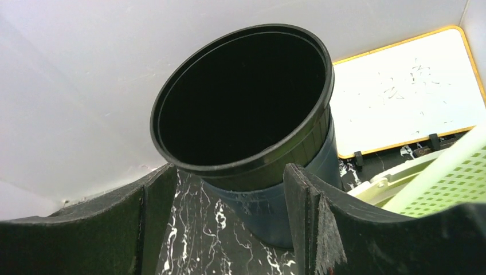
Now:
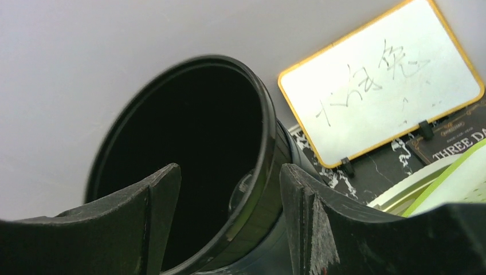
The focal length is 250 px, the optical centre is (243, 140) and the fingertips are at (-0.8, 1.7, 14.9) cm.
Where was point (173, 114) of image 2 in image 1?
[229, 71]
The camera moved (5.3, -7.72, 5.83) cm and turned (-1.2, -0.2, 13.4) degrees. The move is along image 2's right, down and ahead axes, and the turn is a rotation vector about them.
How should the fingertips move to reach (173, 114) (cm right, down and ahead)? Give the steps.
Match in image 1: (229, 71)
Lens distortion: small
Corrected for the turn = (229, 71) rotated by (1.2, 0.2, -13.4) degrees = (213, 70)
Disparity in y = 70 − 114 = -44 px
Pixels from centre = 70 − 140 = -70 px
Depth = (focal length × move down − pixels from centre × move ahead) ÷ disparity = (250 × (-7.72) − (-70) × 5.83) ÷ (-44) = (-1930 − (-408.1)) ÷ (-44) = -1521.9 ÷ (-44) = 34.6 cm
Right of the camera = (x − centre x) × depth ÷ focal length = (173 − 243) × 34.6 ÷ 250 = -9.7 cm
Down from the camera = (y − centre y) × depth ÷ focal length = (114 − 140) × 34.6 ÷ 250 = -3.6 cm
Offset = (right, down, depth) − fingertips = (-9.7, -3.6, 34.6) − (-0.8, 1.7, 14.9) = (-8.9, -5.3, 19.7) cm
If I closed now, would that point be between the fingertips? no
